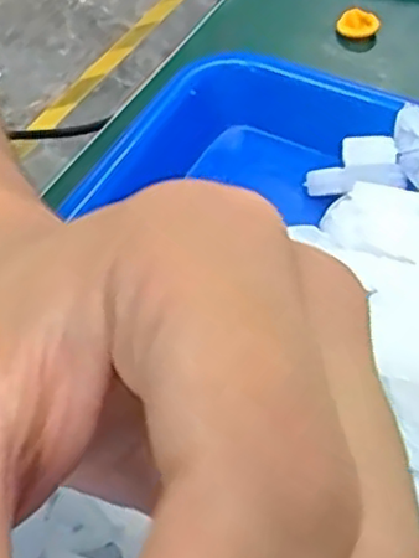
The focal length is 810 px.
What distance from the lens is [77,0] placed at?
1.536m

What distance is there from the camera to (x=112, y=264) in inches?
4.43

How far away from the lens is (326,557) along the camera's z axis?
0.266ft

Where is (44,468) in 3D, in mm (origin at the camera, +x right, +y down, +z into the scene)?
(-23, 27, 119)

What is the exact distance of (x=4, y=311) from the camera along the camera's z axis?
12.3cm

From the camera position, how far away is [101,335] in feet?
0.374

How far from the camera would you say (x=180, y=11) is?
4.852ft

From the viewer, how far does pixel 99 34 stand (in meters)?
1.491

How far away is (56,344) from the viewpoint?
0.117 m

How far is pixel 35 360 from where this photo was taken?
11.7 cm

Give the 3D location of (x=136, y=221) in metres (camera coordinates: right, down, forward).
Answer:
(-0.010, -0.008, 0.116)

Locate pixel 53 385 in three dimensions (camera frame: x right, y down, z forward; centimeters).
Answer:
(-2.2, 1.5, 11.7)
